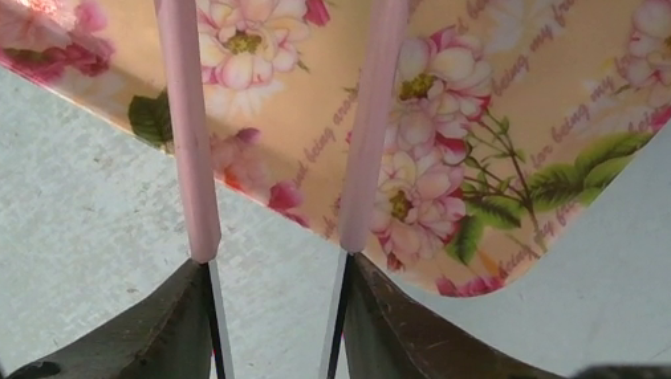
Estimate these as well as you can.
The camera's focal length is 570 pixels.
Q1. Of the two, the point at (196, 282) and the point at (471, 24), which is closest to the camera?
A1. point at (196, 282)

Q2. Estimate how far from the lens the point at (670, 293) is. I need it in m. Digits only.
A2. 0.196

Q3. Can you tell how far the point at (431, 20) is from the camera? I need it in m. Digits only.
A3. 0.158

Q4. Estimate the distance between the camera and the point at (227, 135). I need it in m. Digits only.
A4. 0.174

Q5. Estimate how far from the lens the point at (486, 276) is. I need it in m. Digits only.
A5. 0.179

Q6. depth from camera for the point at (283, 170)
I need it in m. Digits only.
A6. 0.177

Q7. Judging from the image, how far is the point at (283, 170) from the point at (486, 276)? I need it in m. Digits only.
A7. 0.070

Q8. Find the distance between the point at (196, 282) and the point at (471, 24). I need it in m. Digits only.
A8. 0.101

